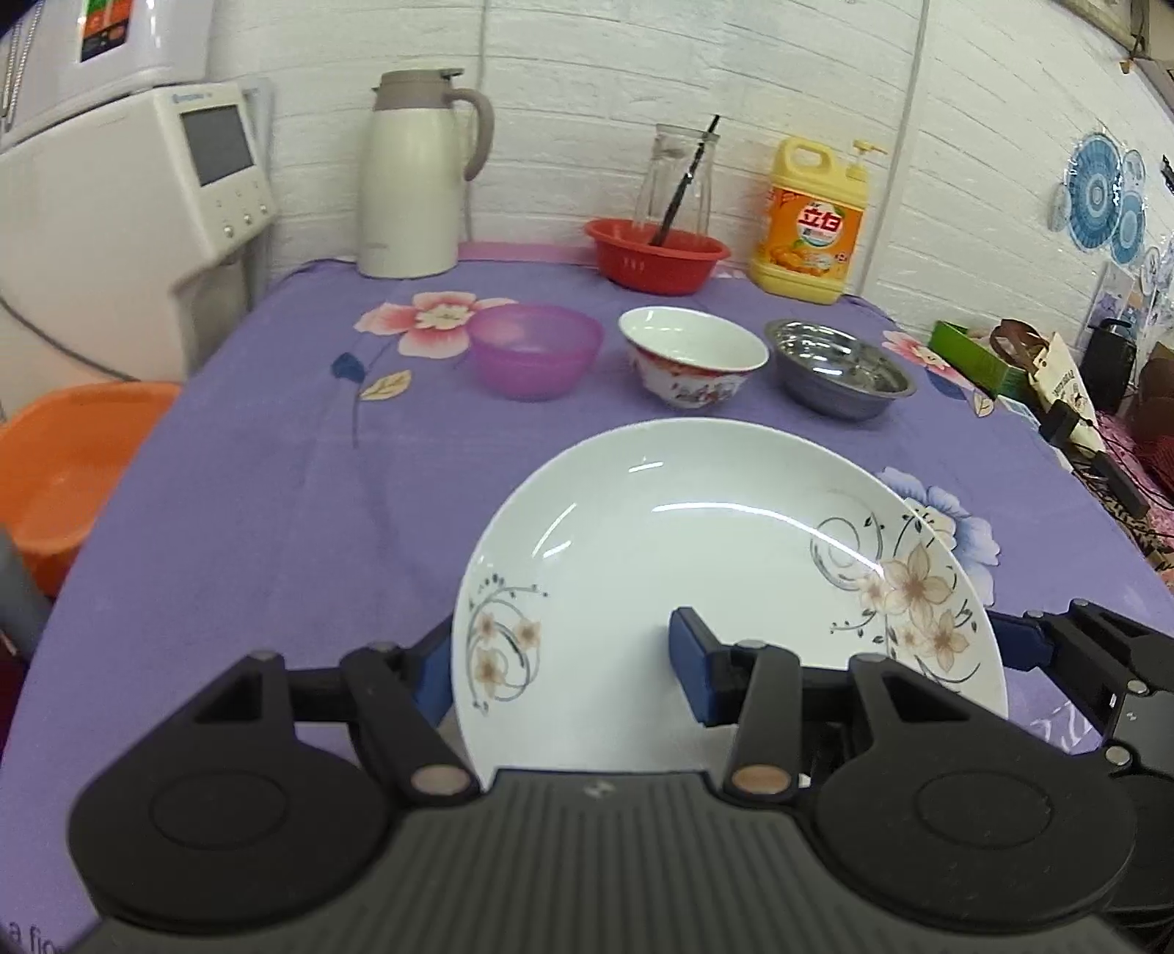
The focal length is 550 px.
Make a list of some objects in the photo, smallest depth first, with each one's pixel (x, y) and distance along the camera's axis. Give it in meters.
1. purple plastic bowl: [520, 351]; 0.341 m
2. white floral bowl: [689, 359]; 0.435 m
3. stainless steel bowl: [830, 371]; 0.465 m
4. white thermos jug: [412, 177]; 0.505 m
5. glass jar: [674, 149]; 0.531 m
6. yellow detergent bottle: [818, 202]; 0.626 m
7. green box: [950, 341]; 0.876 m

